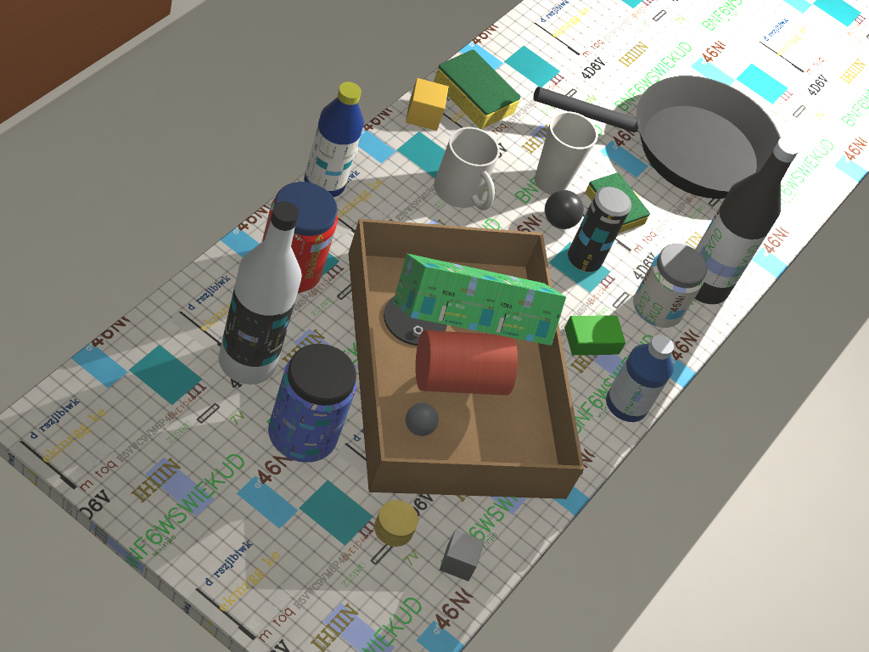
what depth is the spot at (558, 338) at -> 2.1 metres
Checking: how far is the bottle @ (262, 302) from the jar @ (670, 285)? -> 0.6 metres
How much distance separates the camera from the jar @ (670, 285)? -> 2.2 metres
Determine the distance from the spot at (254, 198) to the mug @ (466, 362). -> 1.2 metres
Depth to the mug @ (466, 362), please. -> 2.0 metres
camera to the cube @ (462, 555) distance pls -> 1.9 metres
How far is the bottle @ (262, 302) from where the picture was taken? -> 1.9 metres
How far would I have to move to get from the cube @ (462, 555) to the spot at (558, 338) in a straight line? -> 0.3 metres
